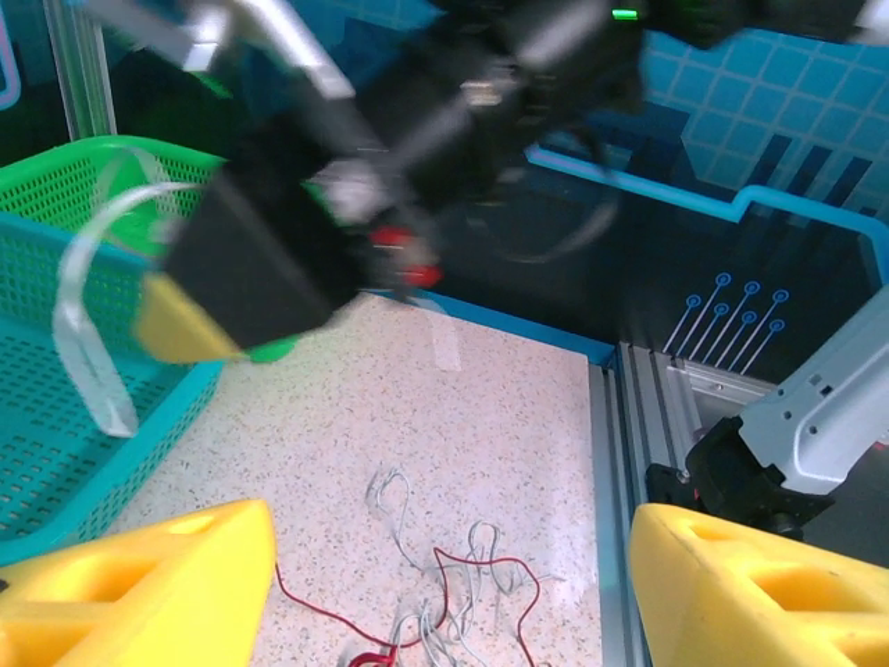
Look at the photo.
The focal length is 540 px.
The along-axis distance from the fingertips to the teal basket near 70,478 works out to 0.241 m.
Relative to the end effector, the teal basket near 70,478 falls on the left.
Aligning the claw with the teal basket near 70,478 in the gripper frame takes 0.292 m to the left and 0.213 m down.
